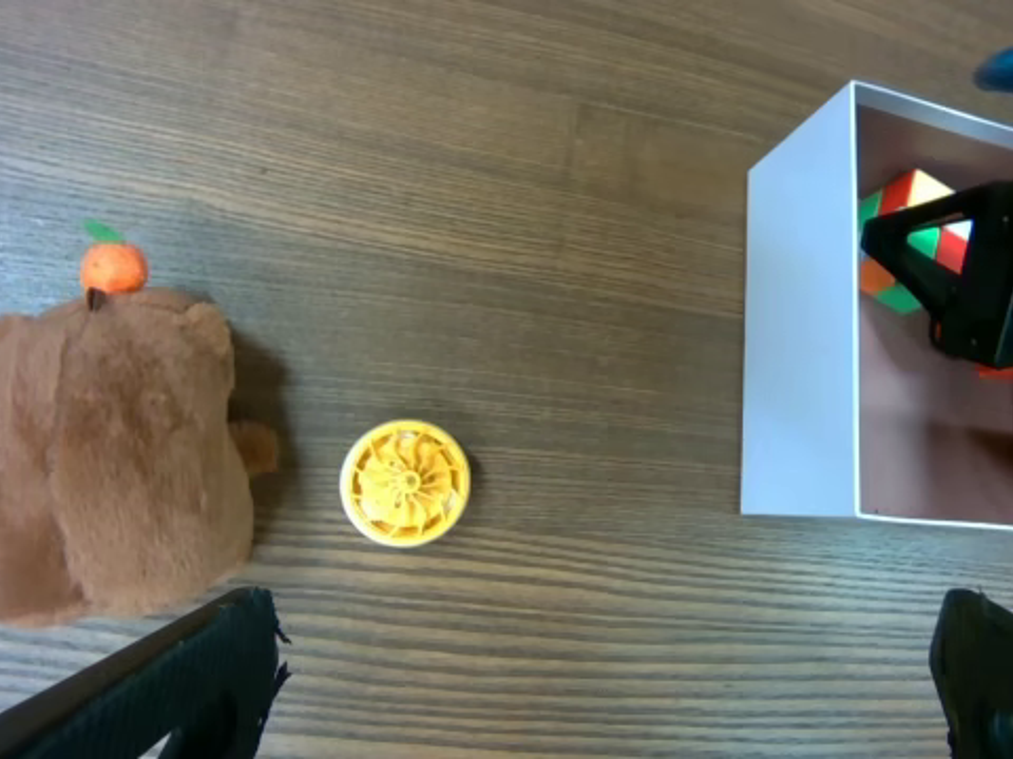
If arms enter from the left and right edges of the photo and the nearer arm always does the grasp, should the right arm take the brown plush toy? No
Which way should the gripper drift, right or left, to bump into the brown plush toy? Left
